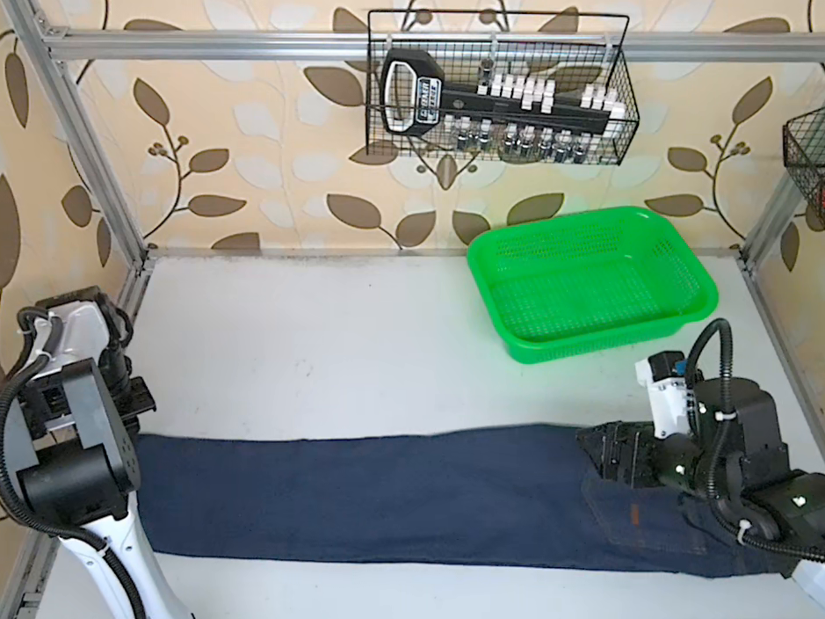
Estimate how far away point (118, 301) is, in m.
1.220
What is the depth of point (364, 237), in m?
1.242
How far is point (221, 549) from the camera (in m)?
0.857
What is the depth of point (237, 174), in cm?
112.9
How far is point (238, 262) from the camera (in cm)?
121.8
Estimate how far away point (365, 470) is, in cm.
94.5
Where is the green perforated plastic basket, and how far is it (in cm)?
(558, 286), 117.4 cm
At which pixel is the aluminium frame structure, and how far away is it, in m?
(51, 48), 0.932 m
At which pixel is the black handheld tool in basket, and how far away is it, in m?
(415, 98), 0.867 m
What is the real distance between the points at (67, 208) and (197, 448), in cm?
44.6
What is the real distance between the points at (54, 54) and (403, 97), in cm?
51.6
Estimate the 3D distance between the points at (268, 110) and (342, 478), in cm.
58.6
